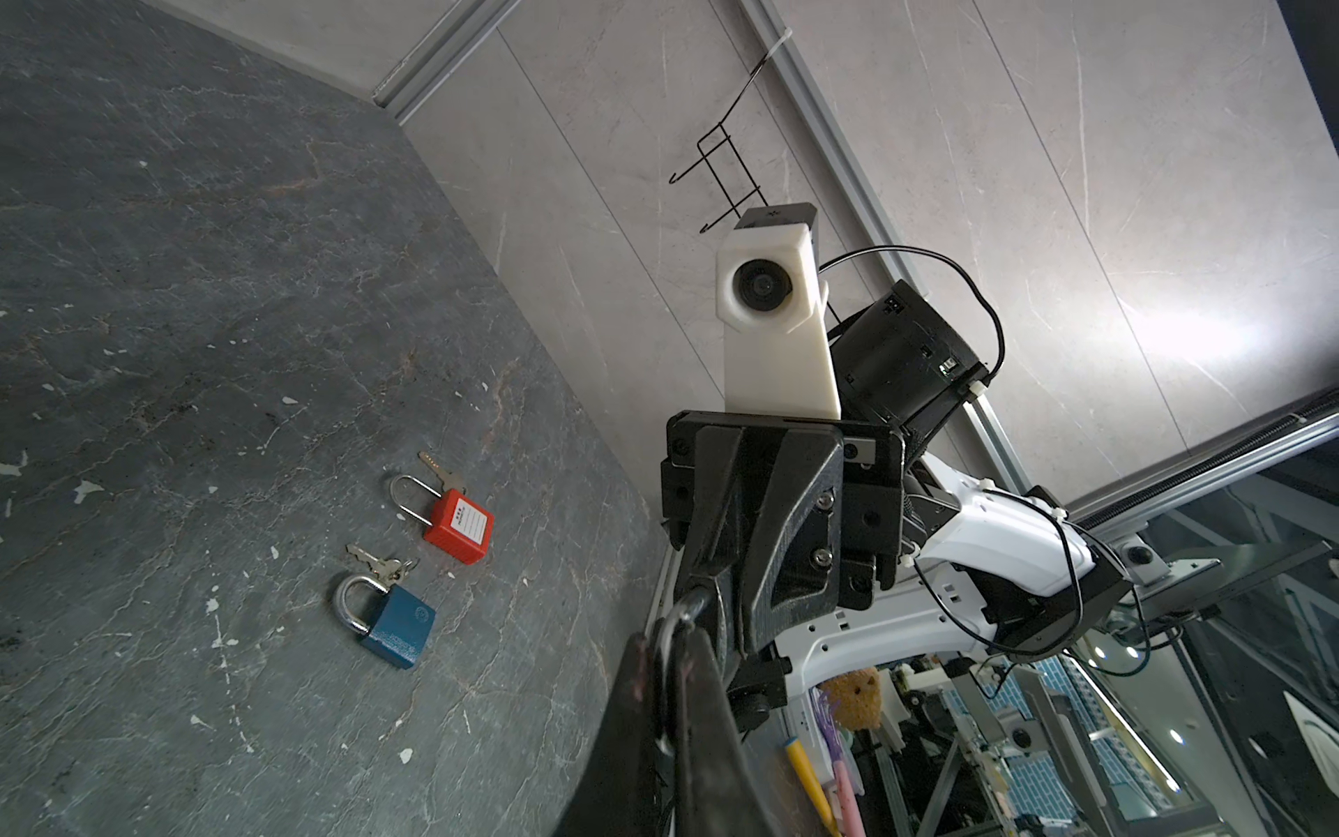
the blue padlock at (397, 635) distance from viewpoint ... 29.2 cm
est. length of the blue padlock at (397, 635) ... 6.3 cm
depth at the red padlock at (457, 533) ... 36.4 cm
